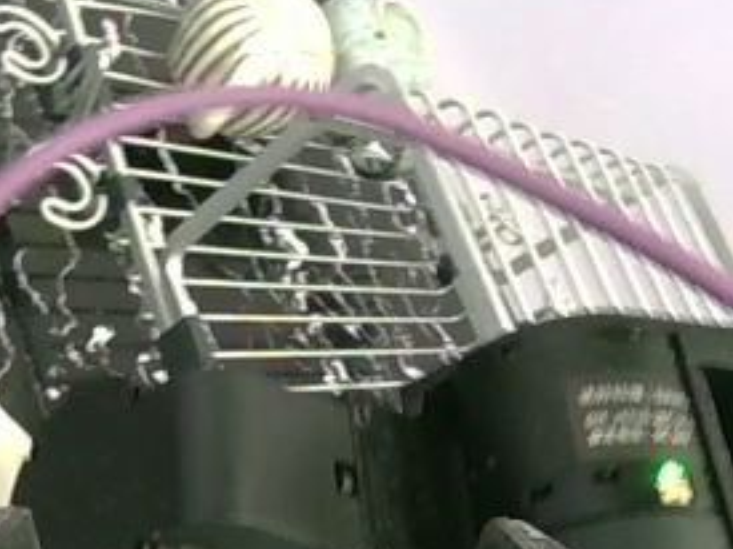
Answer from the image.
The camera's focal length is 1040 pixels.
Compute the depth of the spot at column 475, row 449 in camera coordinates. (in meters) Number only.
0.240
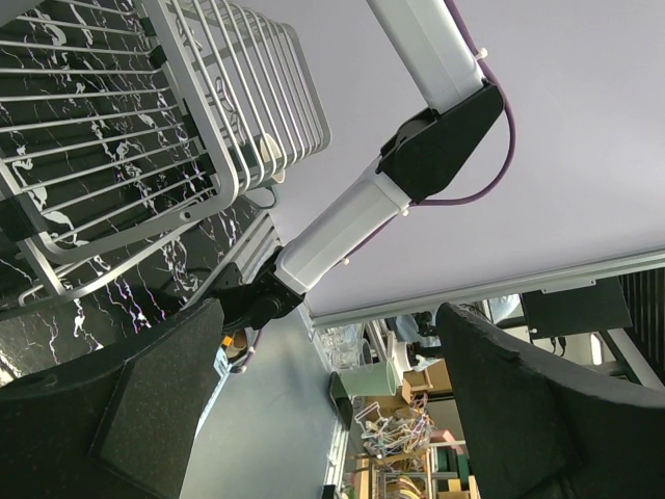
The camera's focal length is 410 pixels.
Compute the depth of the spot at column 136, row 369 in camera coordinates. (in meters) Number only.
0.083
